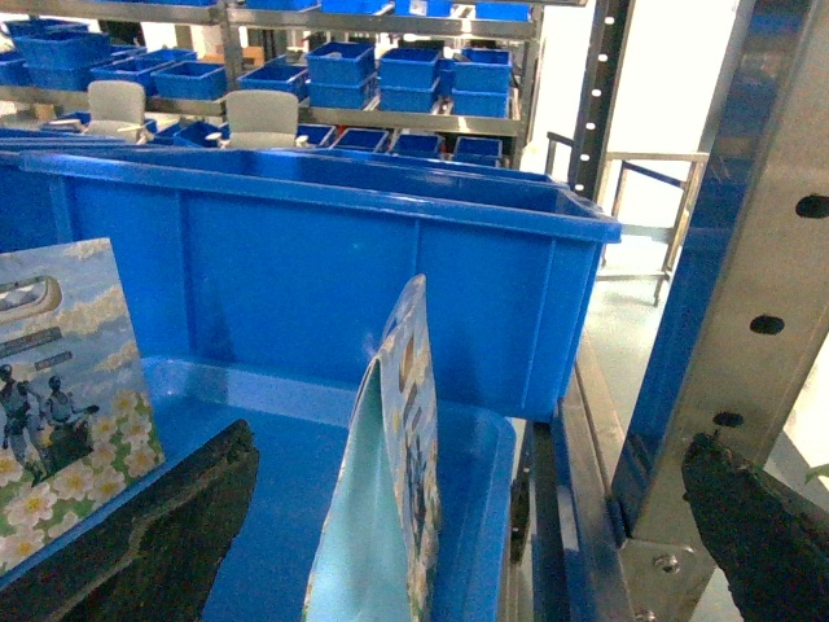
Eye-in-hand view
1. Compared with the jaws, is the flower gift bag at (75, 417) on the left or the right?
My answer: left.
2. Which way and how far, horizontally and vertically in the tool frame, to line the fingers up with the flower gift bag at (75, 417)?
You'd move 213 mm to the left and 126 mm down.
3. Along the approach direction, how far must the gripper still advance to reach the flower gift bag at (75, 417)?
The flower gift bag at (75, 417): 148 mm.
